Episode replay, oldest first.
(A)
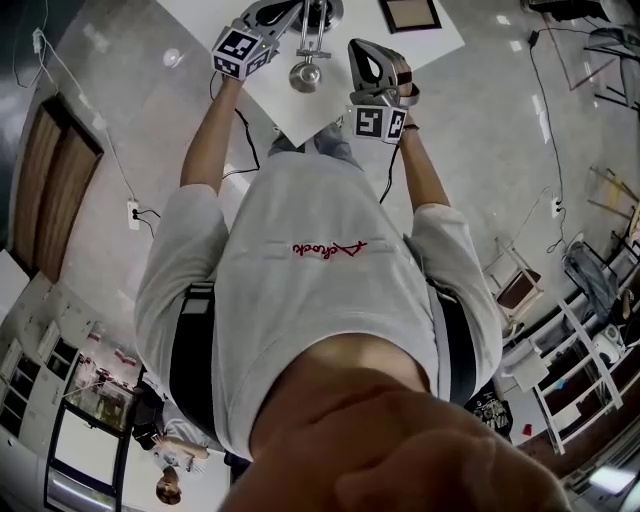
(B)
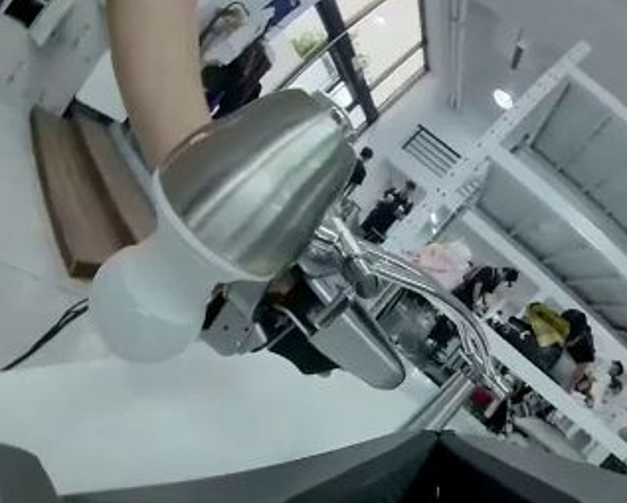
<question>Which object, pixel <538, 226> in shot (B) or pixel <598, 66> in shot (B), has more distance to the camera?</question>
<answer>Pixel <598, 66> in shot (B)</answer>
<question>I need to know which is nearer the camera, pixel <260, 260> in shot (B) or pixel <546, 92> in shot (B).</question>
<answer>Pixel <260, 260> in shot (B)</answer>
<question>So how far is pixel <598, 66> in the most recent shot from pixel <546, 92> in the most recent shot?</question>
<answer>115.5 cm</answer>
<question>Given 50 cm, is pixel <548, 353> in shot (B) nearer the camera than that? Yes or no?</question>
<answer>No</answer>
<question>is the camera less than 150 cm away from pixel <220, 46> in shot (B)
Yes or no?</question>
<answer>No</answer>
